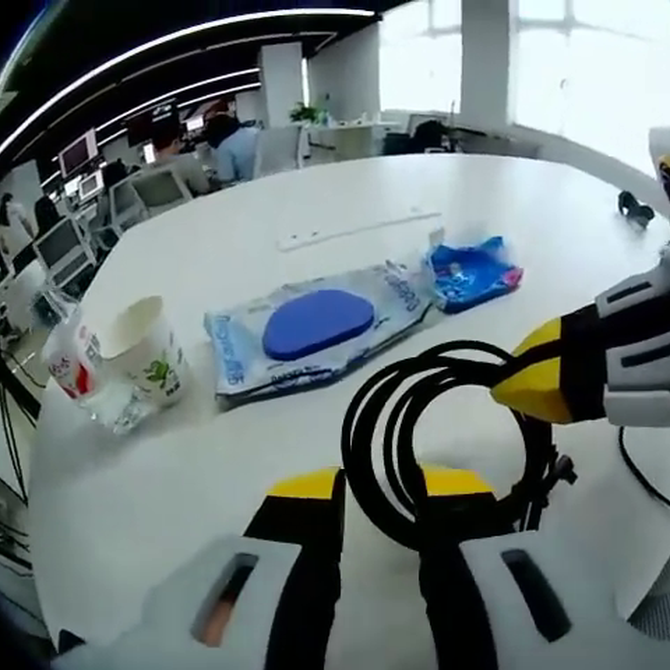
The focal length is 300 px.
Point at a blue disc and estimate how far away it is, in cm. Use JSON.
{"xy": [320, 320], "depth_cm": 27.9}
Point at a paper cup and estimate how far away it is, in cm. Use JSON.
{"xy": [140, 348], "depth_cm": 17.6}
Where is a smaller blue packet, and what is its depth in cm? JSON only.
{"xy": [472, 275], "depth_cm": 32.8}
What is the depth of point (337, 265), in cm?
37.5
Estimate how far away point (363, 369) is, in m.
0.253
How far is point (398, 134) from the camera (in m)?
2.171
